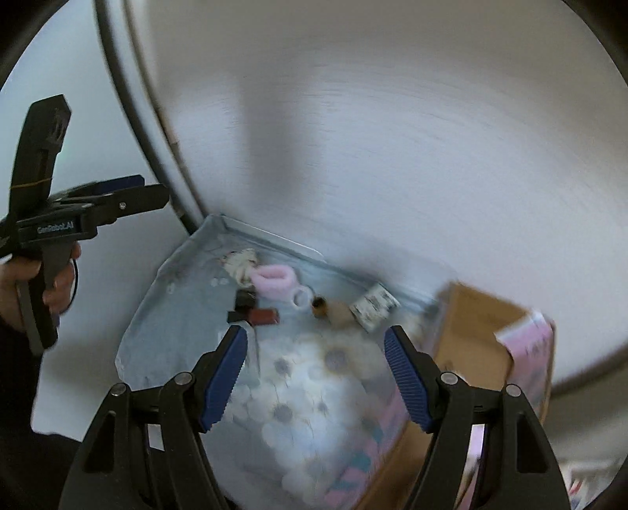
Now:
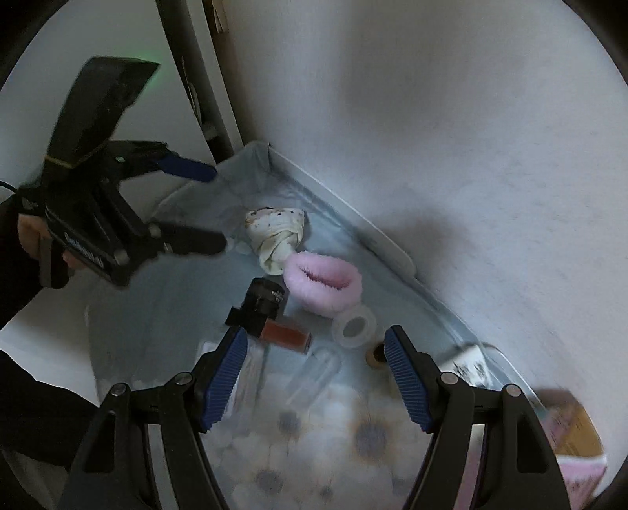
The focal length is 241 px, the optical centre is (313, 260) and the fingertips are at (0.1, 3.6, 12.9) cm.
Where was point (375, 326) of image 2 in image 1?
[310, 293]
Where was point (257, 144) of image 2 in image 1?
[213, 216]
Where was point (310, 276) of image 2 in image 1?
[265, 277]
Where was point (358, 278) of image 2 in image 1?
[292, 270]
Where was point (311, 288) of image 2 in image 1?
[268, 283]
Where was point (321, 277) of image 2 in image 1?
[272, 275]
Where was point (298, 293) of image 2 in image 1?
[262, 289]
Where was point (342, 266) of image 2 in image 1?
[281, 266]
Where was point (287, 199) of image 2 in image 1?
[242, 245]
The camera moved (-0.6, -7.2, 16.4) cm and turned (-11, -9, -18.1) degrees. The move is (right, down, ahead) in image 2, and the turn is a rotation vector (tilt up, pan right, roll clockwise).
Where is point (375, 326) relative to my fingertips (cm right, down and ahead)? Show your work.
Same point in image 1: (310, 293)
Lens distortion: small
With the camera's turn undone = (310, 293) rotated by (11, 9, 18.1) degrees = (345, 251)
Parallax in y = 251 - 326 = -75 px
Pixels from centre = 251 - 260 = -9 px
Depth = (focal length · move down - pixels from centre · move ahead) / parallax = (241 · (-7.2) - (-9) · 16.4) / (-75) = (-1735.2 - (-147.6)) / (-75) = -1587.6 / (-75) = 21.2 cm
Right of the camera ≈ 5.7 cm
Down from the camera ≈ 6.1 cm
Offset = (right, down, depth) - fingertips = (5.7, 6.1, 21.2) - (0.1, 3.6, 12.9) = (5.6, 2.5, 8.3) cm
Is that point where the fingertips would close? no
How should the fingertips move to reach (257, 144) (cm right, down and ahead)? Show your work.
Same point in image 1: (213, 216)
Lens distortion: too large to triangulate
Estimated depth ≈ 29.3 cm
Right of the camera ≈ -7.5 cm
Down from the camera ≈ -15.7 cm
Offset = (right, down, depth) - fingertips = (-7.5, -15.7, 29.3) - (0.1, 3.6, 12.9) = (-7.6, -19.3, 16.4) cm
Is that point where the fingertips would close? no
